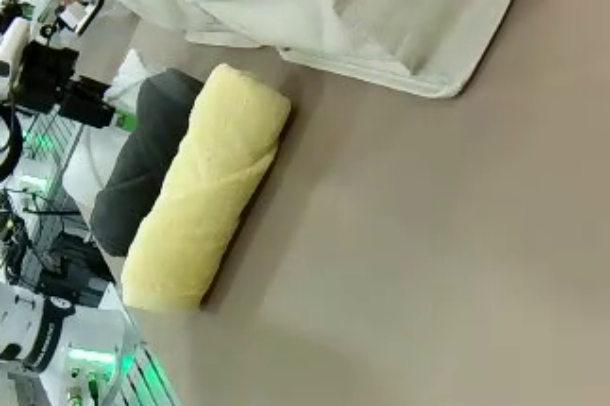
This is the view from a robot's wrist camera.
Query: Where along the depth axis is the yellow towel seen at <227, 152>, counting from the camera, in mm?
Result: The depth is 553 millimetres.
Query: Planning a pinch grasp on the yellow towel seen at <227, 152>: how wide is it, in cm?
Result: Close to 7.0 centimetres.
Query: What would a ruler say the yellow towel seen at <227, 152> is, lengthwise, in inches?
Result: 8.3 inches or so.
